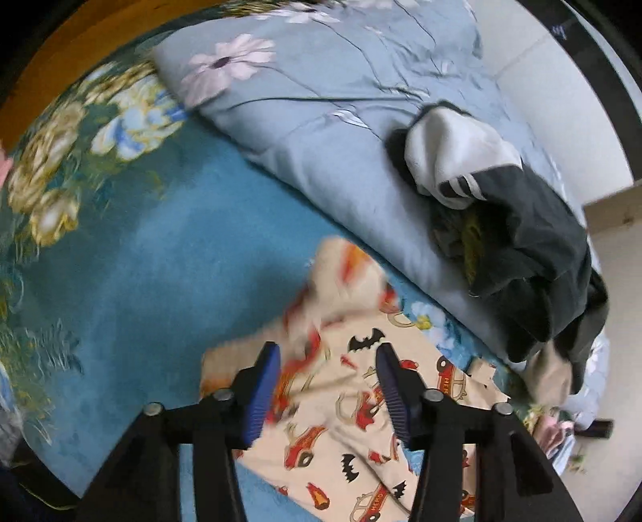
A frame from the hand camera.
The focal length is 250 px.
Seen from the camera, the grey quilt seen at [321, 105] lies at a depth of 0.276 metres.
The point at [196, 213] appears at a camera distance of 0.236 metres.
The range from the camera to the point at [337, 103] is 0.280 metres.
The point at [490, 301] has a depth from the camera of 0.318 metres.
Straight-line distance, the point at [490, 301] to the grey quilt seen at [321, 105]: 0.376 metres.
In this image, the depth of the point at [174, 148] is roughly 0.234 metres.
The depth at the point at [321, 84] is 0.268 metres.
